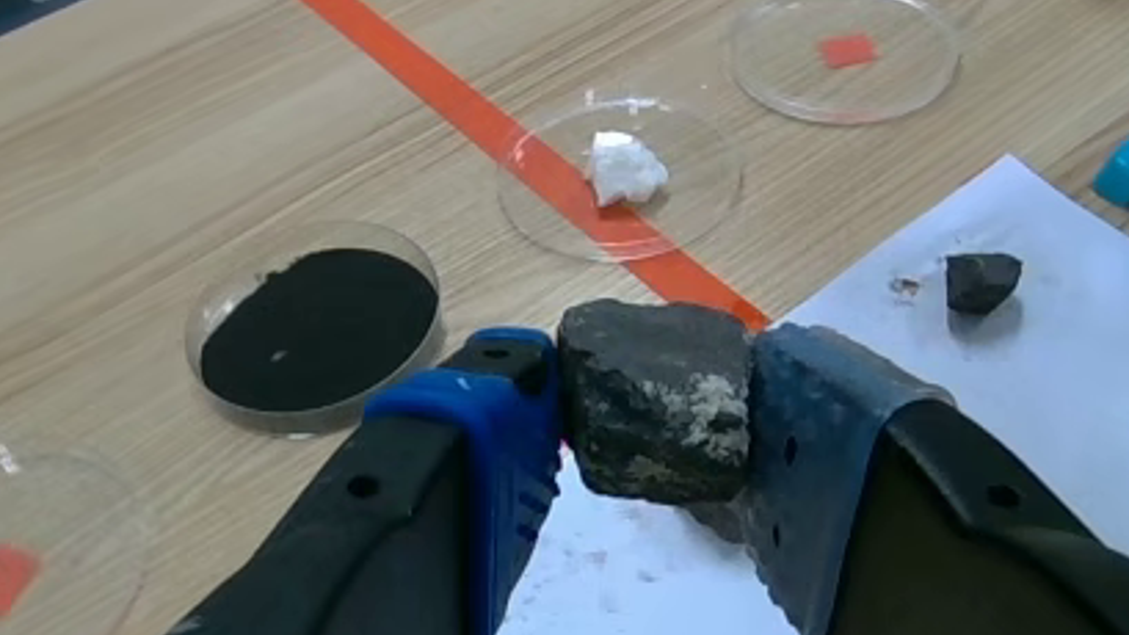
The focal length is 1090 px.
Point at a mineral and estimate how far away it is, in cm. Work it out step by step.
Position in the image: (652, 390)
Edge pixels: (561, 400), (749, 406)
Apparent span = √((749 - 561)² + (406 - 400)²) = 188 px
Physical span ≈ 2.4 cm
Distance = focal length × physical span / apparent span = 1090 × 2.4 / 188 = 13.9 cm
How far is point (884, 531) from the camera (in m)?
0.113
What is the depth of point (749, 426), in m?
0.140
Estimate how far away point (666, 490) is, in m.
0.141
